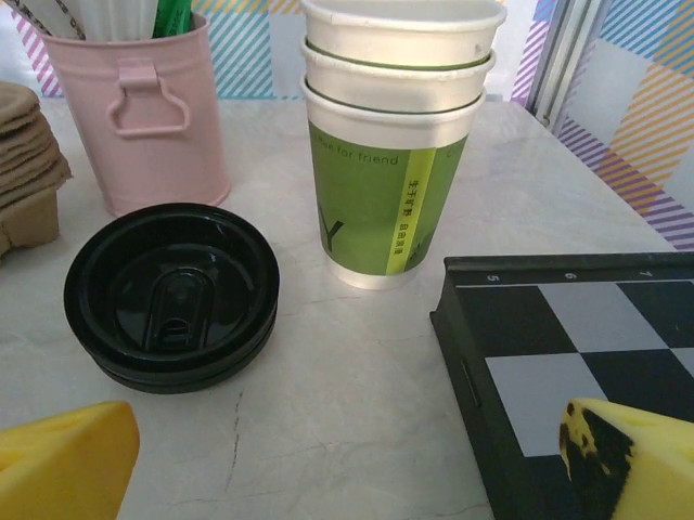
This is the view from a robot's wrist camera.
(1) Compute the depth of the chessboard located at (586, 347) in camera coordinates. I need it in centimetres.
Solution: 17.3 cm.
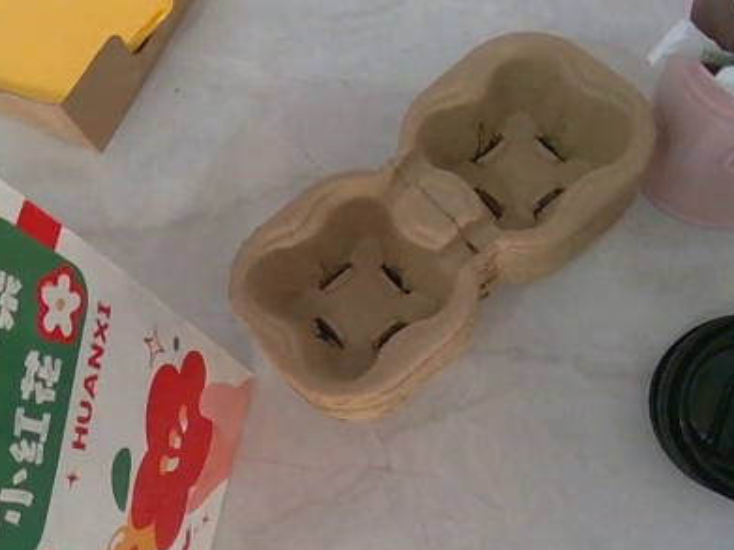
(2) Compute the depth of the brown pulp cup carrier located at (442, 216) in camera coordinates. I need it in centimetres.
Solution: 35.8 cm.
